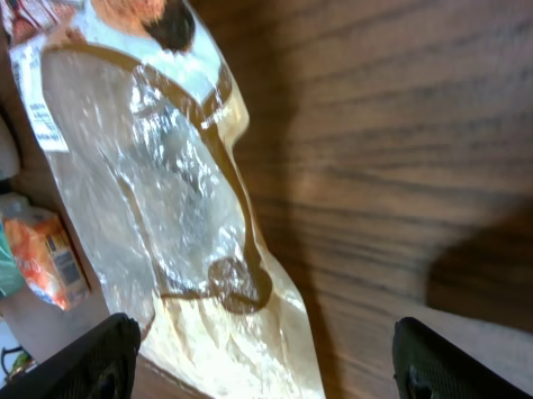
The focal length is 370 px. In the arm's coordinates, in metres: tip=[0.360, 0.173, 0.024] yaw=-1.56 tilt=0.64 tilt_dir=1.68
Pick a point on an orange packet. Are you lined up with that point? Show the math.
Orange packet: at (37, 237)
Where the gripper would land if lowered straight down: (334, 270)
Offset right in the image: about -0.225 m
Offset up in the image: about -0.071 m, after correcting for the viewing angle (in raw pixels, the point is above the landing spot)
Image right, in the arm's axes = (cos(yaw), sin(yaw)) = (cos(-1.56), sin(-1.56)) = (0.011, -1.000)
Image up, in the arm's axes = (-sin(yaw), cos(yaw)) = (1.000, 0.011)
Move = offset right * image right + offset up * image up = -0.225 * (0.011, -1.000) + (-0.071) * (1.000, 0.011) = (-0.073, 0.224) m
Target = tip + move = (0.360, 0.173) + (-0.073, 0.224) = (0.287, 0.397) m
Length of the move = sqrt((-0.073)^2 + 0.224^2) = 0.236 m
Lined up (within 0.02 m)? 0.236 >= 0.02, so no
